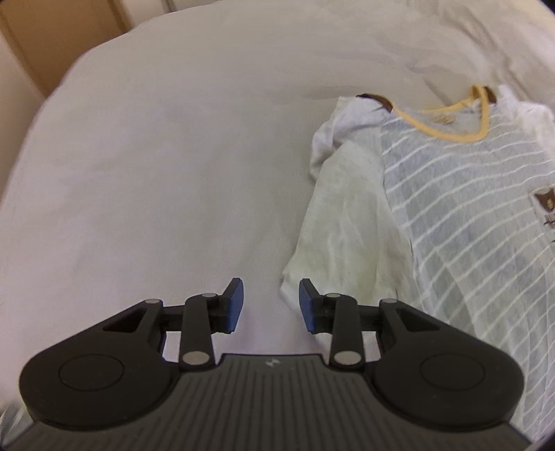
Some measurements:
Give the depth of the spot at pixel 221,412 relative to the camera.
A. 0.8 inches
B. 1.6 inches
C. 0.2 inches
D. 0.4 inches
B.

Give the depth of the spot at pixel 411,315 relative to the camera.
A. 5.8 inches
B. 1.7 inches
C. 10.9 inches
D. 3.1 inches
D.

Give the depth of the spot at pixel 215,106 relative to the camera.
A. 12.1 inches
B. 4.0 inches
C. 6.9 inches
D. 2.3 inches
A.

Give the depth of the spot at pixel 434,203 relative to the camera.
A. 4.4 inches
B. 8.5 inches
B.

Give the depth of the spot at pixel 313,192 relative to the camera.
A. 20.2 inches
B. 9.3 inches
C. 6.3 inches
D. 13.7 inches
B.

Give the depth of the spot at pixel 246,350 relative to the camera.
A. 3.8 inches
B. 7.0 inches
B.

